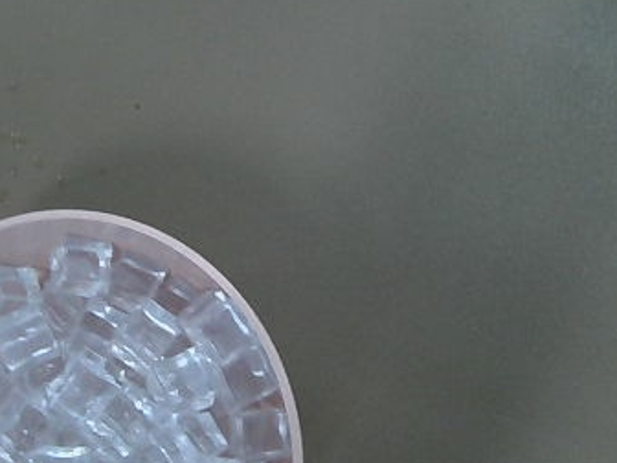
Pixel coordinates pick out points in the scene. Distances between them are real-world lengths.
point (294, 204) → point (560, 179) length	12.4 cm
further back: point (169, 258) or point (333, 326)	point (333, 326)
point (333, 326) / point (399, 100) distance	11.4 cm
